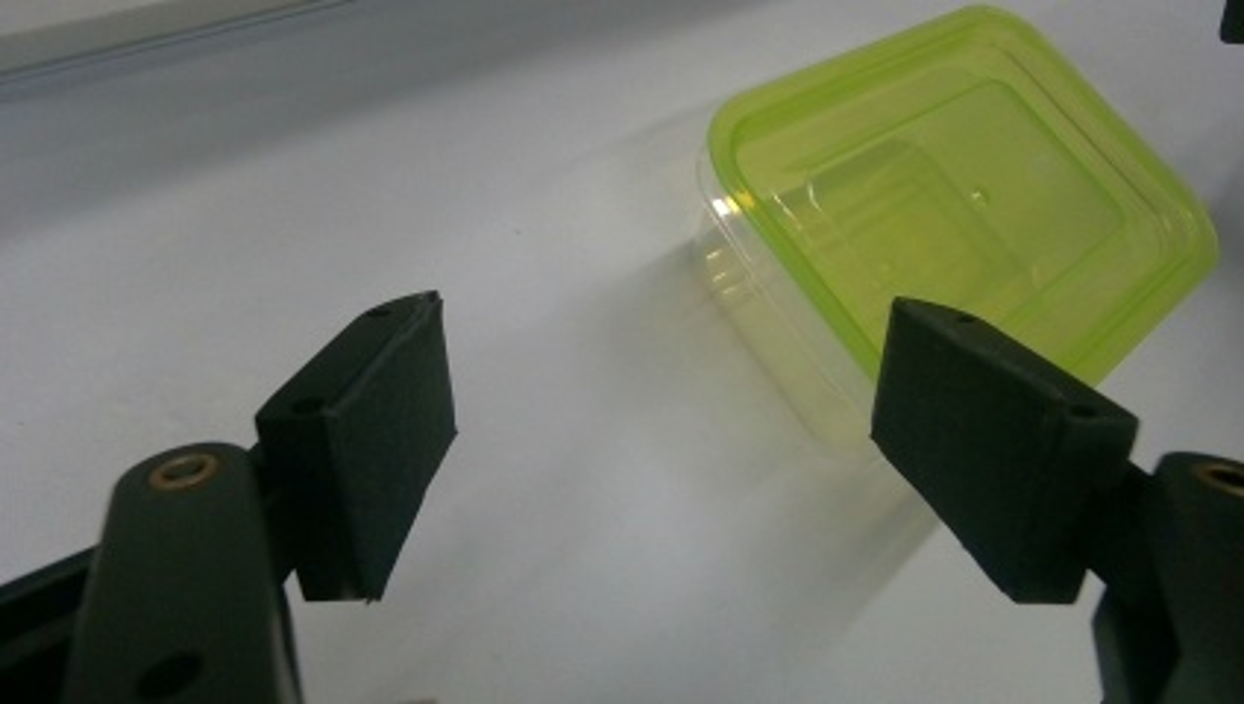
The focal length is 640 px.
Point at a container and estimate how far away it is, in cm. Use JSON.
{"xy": [931, 171], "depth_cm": 23.0}
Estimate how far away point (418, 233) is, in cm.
18.0
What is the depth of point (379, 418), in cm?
8.0
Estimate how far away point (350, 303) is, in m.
0.167
